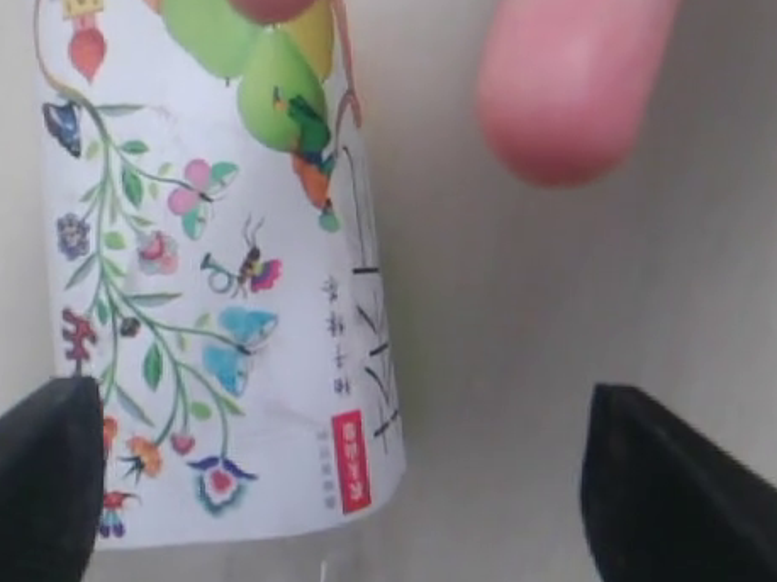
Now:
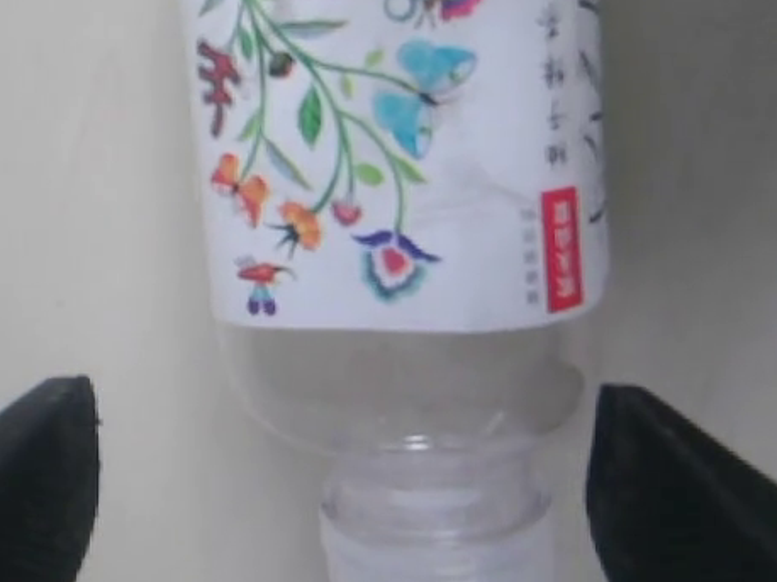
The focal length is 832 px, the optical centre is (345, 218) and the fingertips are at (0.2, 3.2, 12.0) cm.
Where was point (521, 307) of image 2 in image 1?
[321, 512]
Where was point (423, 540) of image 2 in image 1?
out of view
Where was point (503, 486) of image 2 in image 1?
out of view
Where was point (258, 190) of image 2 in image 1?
[110, 429]
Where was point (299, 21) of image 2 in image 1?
[144, 293]
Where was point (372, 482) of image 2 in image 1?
out of view
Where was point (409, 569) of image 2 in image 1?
out of view
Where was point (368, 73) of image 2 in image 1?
[198, 332]
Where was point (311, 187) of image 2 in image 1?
[153, 424]
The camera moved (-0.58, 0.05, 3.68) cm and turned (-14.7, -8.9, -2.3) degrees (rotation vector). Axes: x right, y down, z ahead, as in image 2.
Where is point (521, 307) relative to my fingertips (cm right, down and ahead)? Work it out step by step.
Match in image 1: (321, 512)
Lens distortion: small
Corrected for the turn = (321, 512) rotated by (14.7, 8.9, 2.3) degrees = (442, 290)
Disparity in x = 442 - 521 = -79 px
Pixels from centre = 442 - 345 = 97 px
Depth = (focal length × move right - pixels from centre × move ahead) / disparity = (832 × (-0.58) - 97 × 3.68) / (-79) = (-482.56 - 356.96) / (-79) = -839.52 / (-79) = 10.6 cm
Right of the camera = (x - centre x) × depth / focal length = (521 - 345) × 10.6 / 832 = 2.2 cm
Down from the camera = (y - centre y) × depth / focal length = (307 - 218) × 10.6 / 832 = 1.1 cm
Offset = (right, down, depth) - fingertips = (2.2, 1.1, 10.6) - (0.2, 3.2, 12.0) = (2.0, -2.1, -1.4) cm
Between the fingers? no
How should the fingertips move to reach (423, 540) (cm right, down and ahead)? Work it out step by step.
Match in image 1: out of view, so can't triangulate
Depth by eye ≈ 13.3 cm
Right of the camera = (x - centre x) × depth / focal length = (423 - 345) × 13.3 / 832 = 1.2 cm
Down from the camera = (y - centre y) × depth / focal length = (540 - 218) × 13.3 / 832 = 5.1 cm
Offset = (right, down, depth) - fingertips = (1.2, 5.1, 13.3) - (0.2, 3.2, 12.0) = (1.0, 1.9, 1.3) cm
Between the fingers? no
